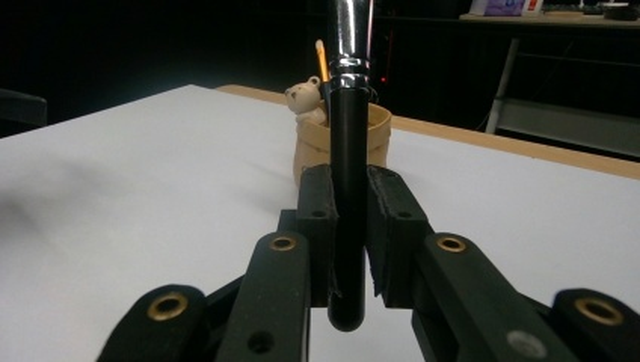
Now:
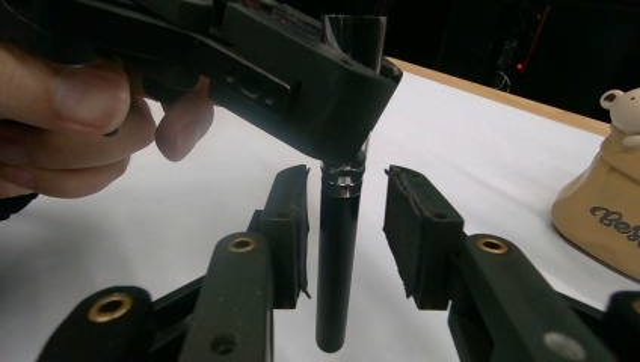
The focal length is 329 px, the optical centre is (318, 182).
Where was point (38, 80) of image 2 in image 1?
out of view
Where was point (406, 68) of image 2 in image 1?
[246, 92]
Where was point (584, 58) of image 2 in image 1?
[424, 68]
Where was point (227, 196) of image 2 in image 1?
[37, 217]
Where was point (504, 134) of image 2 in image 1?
hidden
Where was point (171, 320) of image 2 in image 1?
on the gripper
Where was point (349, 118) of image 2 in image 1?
moved
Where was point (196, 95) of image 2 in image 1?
out of view
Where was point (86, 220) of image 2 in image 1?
out of view
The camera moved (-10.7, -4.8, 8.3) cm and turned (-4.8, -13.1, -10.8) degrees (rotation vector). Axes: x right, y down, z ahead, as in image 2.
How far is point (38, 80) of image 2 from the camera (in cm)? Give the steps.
Same point in image 1: out of view, so can't triangulate
Depth: about 7.8 cm
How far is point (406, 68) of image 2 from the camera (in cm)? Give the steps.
Same point in image 1: (246, 92)
Lens distortion: small
Without the rotation = (246, 92) rotated by (4.8, 13.1, 10.8) degrees = (342, 58)
Parallax in x = 342 - 406 = -64 px
Pixels from centre = 342 - 318 = 24 px
Depth = (focal length * move right - pixels from centre * move ahead) / parallax = (329 * (-10.7) - 24 * 8.3) / (-64) = (-3520.3 - 199.2) / (-64) = -3719.5 / (-64) = 58.1 cm
